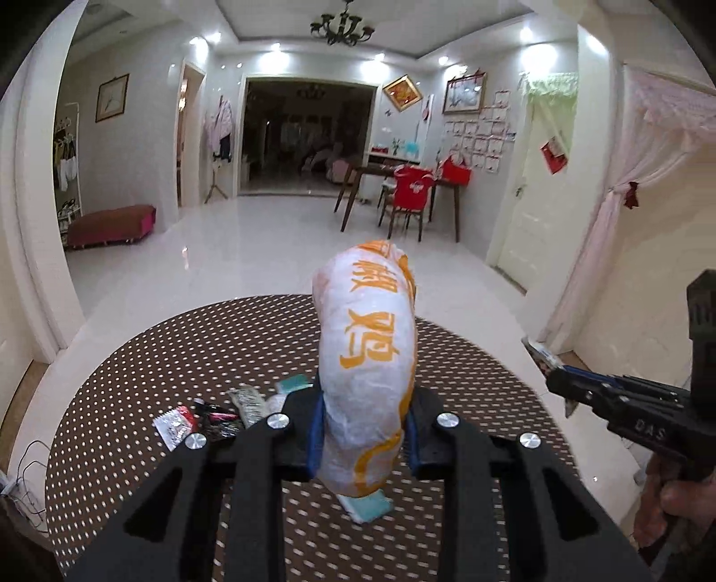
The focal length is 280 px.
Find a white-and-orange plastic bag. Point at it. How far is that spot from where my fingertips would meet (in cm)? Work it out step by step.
Where the fingertips would meet: pixel (359, 371), depth: about 13.1 cm
White-and-orange plastic bag: pixel (364, 292), depth: about 9.9 cm
Forward = object depth - fingertip depth = 9.9 - 13.1 = -3.2 cm
Right of the fingertips: about 0.2 cm
Down from the fingertips: about -3.7 cm
Total distance = sqrt(forward^2 + right^2 + down^2) = sqrt((-3.2)^2 + 0.2^2 + (-3.7)^2) = 4.9 cm
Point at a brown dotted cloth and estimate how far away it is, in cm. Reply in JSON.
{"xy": [219, 354], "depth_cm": 29.3}
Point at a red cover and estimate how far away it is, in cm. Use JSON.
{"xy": [130, 223], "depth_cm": 201.8}
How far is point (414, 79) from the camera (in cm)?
341.0
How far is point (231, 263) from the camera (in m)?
2.02
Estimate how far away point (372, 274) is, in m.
0.10
